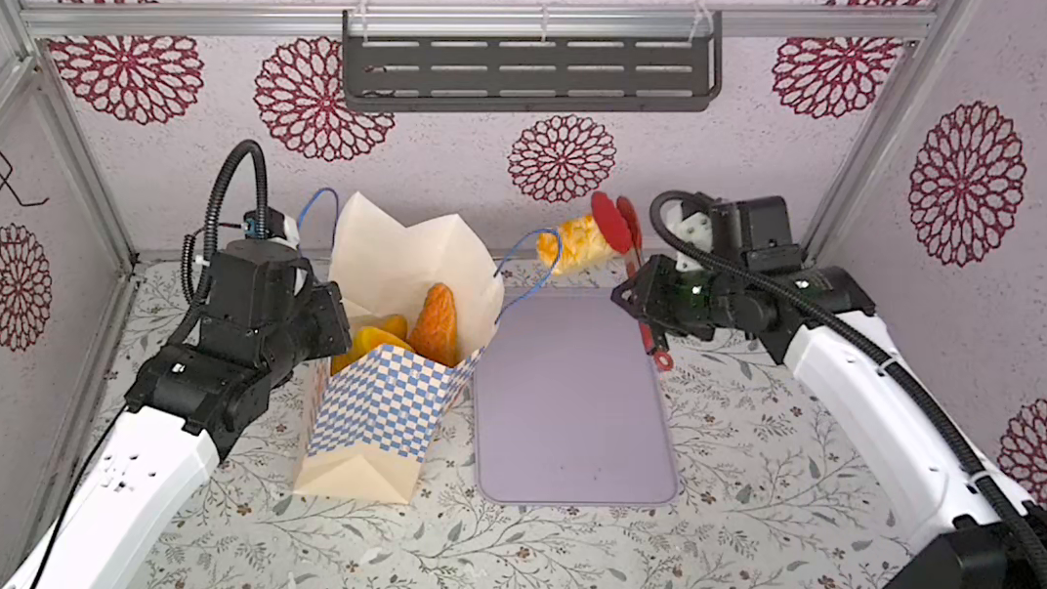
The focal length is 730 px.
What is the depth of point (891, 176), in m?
1.087
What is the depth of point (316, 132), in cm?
110.4
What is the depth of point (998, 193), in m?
0.882
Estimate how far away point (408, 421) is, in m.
0.830
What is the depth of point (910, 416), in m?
0.498
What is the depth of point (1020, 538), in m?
0.419
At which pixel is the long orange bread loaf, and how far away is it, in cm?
(435, 336), 93.4 cm
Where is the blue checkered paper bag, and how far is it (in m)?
(376, 418), 0.845 m
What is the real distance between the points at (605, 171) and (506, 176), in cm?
15.9
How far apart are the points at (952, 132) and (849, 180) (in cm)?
18.9
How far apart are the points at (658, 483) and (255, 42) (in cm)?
80.4
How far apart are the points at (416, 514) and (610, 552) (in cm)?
24.9
